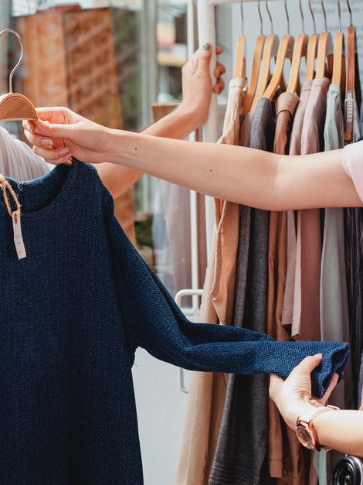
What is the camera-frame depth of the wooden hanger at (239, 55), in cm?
182.0
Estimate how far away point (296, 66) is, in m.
1.767
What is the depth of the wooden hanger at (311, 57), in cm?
177.0
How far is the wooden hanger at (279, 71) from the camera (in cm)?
178.7
